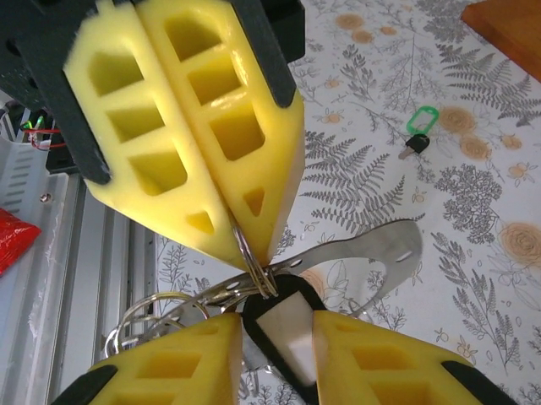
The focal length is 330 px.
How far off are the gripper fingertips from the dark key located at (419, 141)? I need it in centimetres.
29.6
